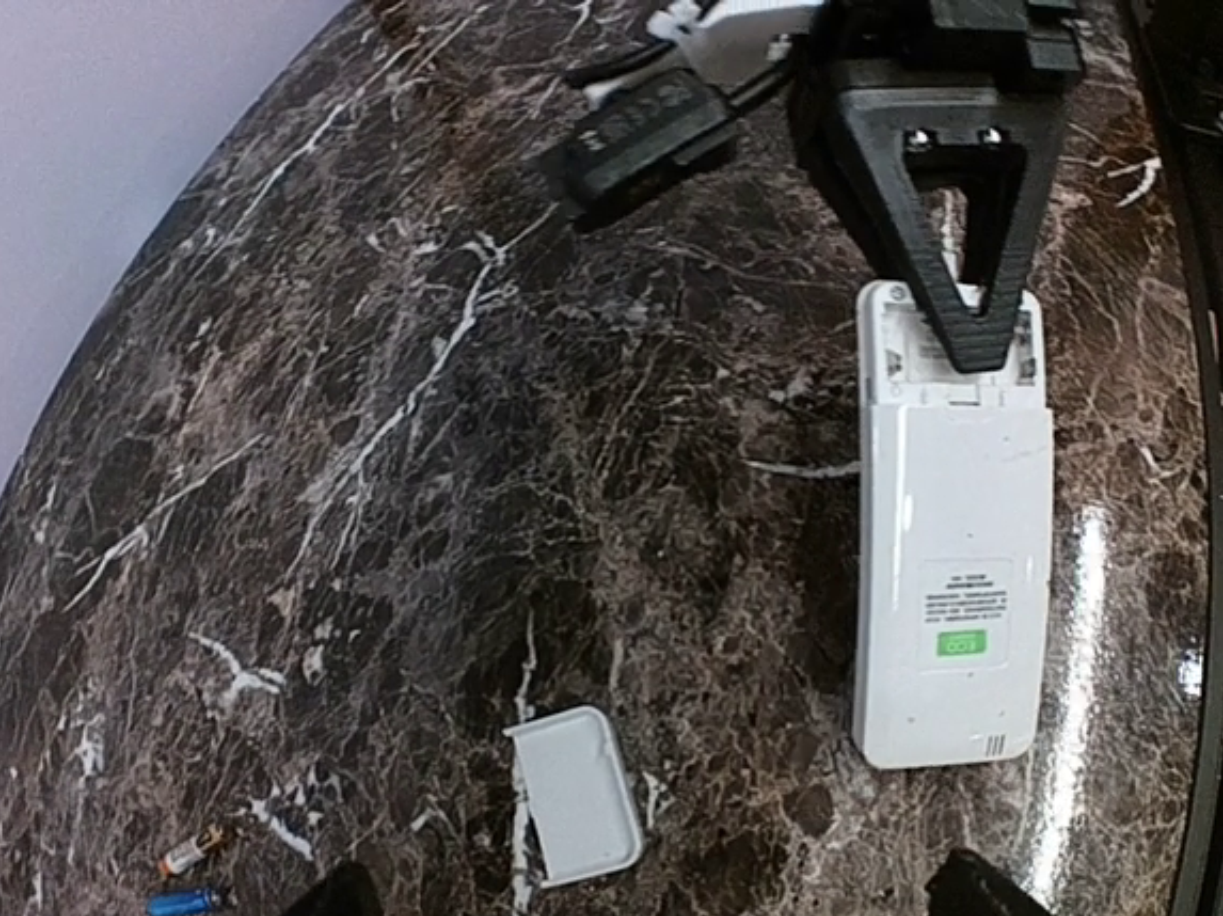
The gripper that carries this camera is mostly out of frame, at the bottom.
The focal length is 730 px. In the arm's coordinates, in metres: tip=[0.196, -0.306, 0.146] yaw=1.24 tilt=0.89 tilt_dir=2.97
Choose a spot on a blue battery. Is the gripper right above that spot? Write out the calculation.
Blue battery: at (186, 902)
Where the gripper would land: (743, 871)
Gap right in the image ≈ -0.227 m
Gap up in the image ≈ -0.031 m
Image right, in the arm's axes = (cos(yaw), sin(yaw)) = (cos(1.24), sin(1.24)) = (0.325, 0.946)
Image up, in the arm's axes = (-sin(yaw), cos(yaw)) = (-0.946, 0.325)
Move = gap right · image right + gap up · image up = -0.227 · (0.325, 0.946) + (-0.031) · (-0.946, 0.325) = (-0.044, -0.225) m
Goal = tip + move = (0.196, -0.306) + (-0.044, -0.225) = (0.152, -0.531) m
Length of the move = √((-0.044)² + (-0.225)²) = 0.229 m
Lined up (within 0.02 m)? 0.229 ≥ 0.02, so no
